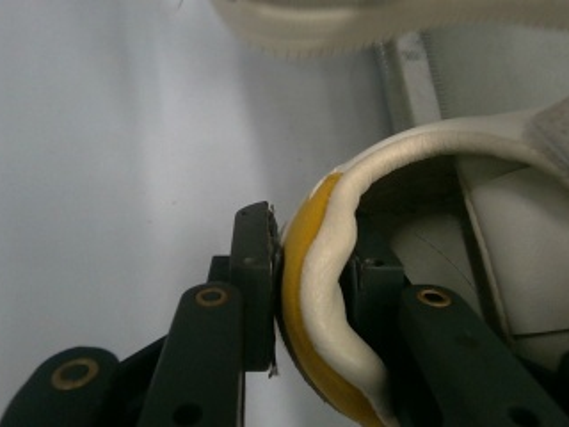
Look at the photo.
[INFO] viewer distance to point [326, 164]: 15.6 centimetres
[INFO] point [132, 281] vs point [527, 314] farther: point [132, 281]
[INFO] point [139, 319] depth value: 13.2 centimetres
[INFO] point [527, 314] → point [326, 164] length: 9.3 centimetres
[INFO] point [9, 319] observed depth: 12.4 centimetres
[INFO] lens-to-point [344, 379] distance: 6.8 centimetres
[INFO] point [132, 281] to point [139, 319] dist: 1.3 centimetres
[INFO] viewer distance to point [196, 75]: 15.3 centimetres
